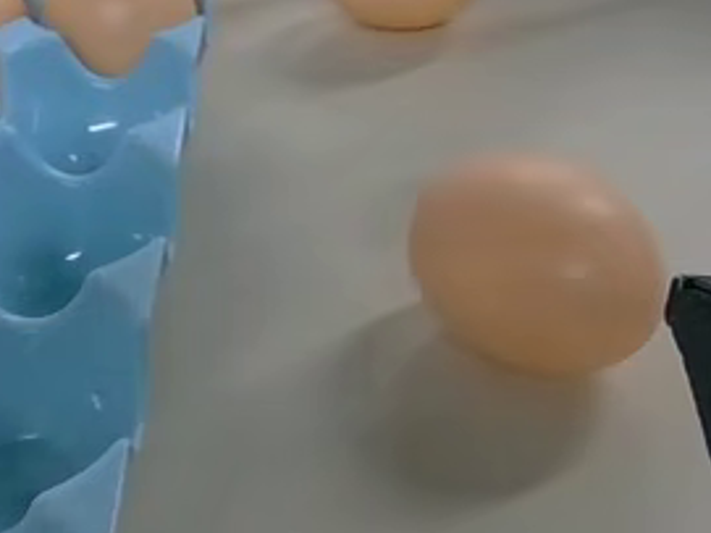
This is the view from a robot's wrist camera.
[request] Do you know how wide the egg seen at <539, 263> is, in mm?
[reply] 40 mm
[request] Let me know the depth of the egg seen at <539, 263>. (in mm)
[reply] 161 mm
